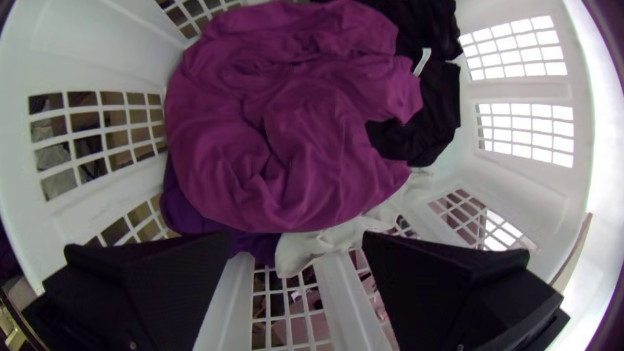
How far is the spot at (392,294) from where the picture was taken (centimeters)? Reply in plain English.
Around 7.7 cm.
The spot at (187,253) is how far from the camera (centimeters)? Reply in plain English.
6.7 cm or so.
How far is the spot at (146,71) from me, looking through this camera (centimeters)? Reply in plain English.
Maybe 18.3 cm.
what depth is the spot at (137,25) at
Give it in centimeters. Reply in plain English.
Approximately 13.9 cm.
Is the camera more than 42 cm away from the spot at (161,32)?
no
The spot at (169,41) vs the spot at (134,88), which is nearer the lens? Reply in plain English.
The spot at (134,88).
